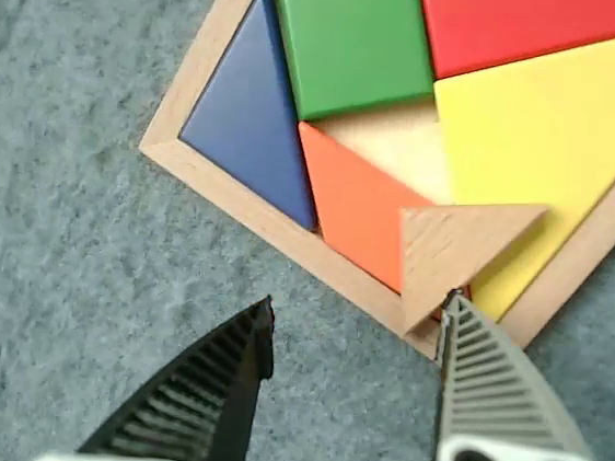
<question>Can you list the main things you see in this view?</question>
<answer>I see a wooden frame holding blue, green, red, yellow and orange pieces, a plain wooden triangular piece, and two ribbed gripper fingers.</answer>
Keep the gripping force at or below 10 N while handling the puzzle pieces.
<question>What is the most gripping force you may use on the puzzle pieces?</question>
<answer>10 N</answer>
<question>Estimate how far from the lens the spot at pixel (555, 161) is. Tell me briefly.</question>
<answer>Looks like 12.3 centimeters.</answer>
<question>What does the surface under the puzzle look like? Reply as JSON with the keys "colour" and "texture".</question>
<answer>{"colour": "grey-green", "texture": "mottled, fabric-like"}</answer>
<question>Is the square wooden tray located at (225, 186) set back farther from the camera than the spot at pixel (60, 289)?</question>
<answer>nope</answer>
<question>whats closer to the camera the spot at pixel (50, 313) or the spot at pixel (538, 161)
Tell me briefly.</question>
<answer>The nearer one is the spot at pixel (538, 161).</answer>
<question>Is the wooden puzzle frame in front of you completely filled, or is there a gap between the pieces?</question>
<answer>There is a gap</answer>
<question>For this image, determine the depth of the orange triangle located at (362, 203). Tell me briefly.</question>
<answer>13.5 centimeters.</answer>
